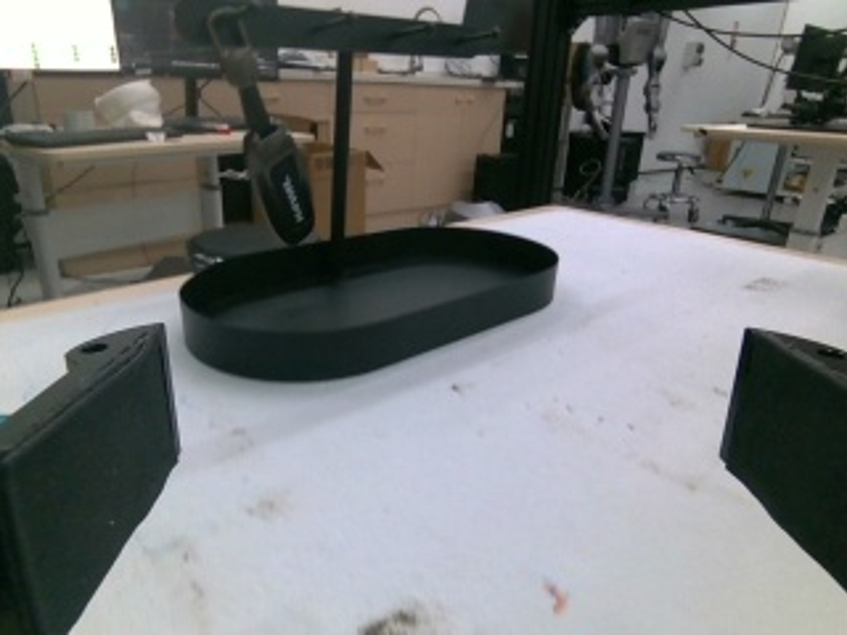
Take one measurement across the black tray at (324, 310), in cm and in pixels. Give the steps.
Physical size ≈ 25.0 cm
Opposite edges: (187, 333), (553, 272)
Size in the image = √((553 - 187)² + (333 - 272)²) = 371 px
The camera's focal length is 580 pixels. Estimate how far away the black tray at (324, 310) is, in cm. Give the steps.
Distance = focal length · physical size / size in the image = 580 · 25.0 / 371 = 39.1 cm
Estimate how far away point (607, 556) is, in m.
0.200
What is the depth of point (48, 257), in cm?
165.2
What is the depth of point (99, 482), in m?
0.069
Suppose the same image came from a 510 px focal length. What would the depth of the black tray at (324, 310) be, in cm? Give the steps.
Distance = focal length · physical size / size in the image = 510 · 25.0 / 371 = 34.4 cm
